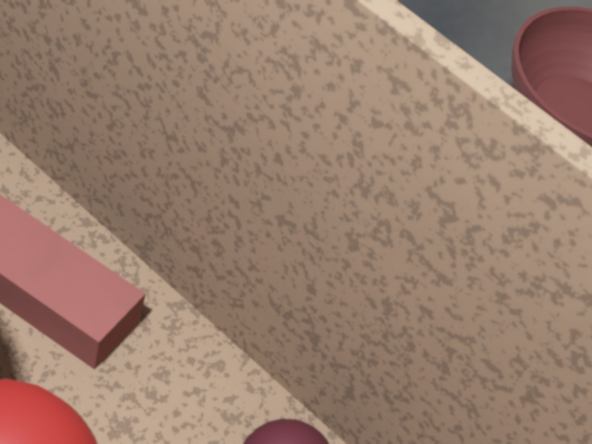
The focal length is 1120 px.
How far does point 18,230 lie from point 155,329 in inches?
3.04

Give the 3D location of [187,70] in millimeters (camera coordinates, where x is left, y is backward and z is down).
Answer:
(43, -445, -60)

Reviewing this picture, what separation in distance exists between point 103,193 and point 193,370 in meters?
0.096

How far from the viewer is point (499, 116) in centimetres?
35.0

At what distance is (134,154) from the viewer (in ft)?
1.651

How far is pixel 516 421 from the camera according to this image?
0.423 m

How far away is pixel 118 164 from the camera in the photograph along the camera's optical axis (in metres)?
0.517

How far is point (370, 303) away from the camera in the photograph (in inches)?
17.53

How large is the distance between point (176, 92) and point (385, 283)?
11.5cm

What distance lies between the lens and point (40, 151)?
1.836 ft

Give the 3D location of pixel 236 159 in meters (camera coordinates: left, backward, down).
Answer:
(0.024, -0.454, -0.025)

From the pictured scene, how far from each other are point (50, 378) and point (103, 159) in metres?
0.103

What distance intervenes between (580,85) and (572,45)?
2.6 centimetres

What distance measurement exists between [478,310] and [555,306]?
0.035 metres

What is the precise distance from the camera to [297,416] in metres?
0.516

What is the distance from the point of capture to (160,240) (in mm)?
527

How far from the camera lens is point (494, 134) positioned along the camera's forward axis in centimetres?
35.6

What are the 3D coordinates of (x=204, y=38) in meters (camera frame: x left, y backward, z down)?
(0.035, -0.427, -0.070)
